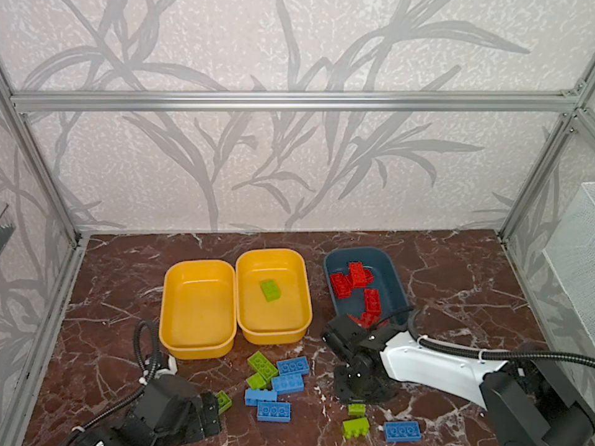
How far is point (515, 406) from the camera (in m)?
0.484
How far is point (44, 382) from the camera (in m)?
0.959
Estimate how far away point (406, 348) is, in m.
0.639
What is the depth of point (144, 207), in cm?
120.8
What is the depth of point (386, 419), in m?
0.906
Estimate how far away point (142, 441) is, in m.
0.576
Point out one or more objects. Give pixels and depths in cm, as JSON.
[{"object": "green lego", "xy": [271, 291], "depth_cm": 110.0}, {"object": "red lego", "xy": [342, 283], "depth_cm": 109.3}, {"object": "blue lego", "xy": [289, 367], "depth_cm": 96.2}, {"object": "green lego", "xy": [264, 370], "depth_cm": 95.3}, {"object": "blue lego", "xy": [266, 412], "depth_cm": 90.2}, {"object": "blue lego", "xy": [286, 382], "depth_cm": 93.8}]
